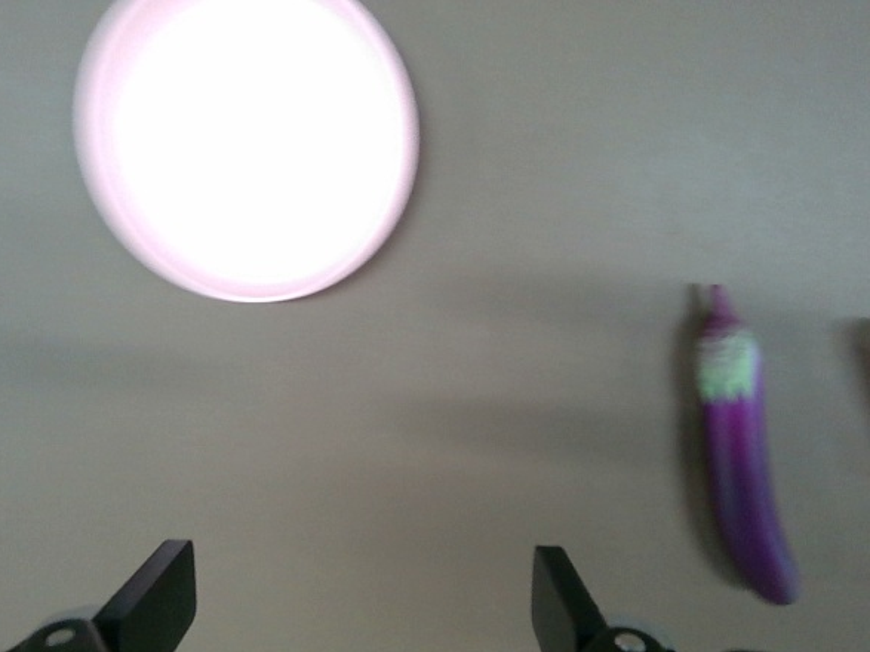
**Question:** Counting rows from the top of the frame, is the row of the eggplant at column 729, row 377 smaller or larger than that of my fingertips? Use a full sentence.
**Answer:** The row number is smaller for the eggplant at column 729, row 377.

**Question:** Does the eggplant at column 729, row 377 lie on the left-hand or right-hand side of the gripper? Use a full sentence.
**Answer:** Relative to the gripper, the eggplant at column 729, row 377 is on the right.

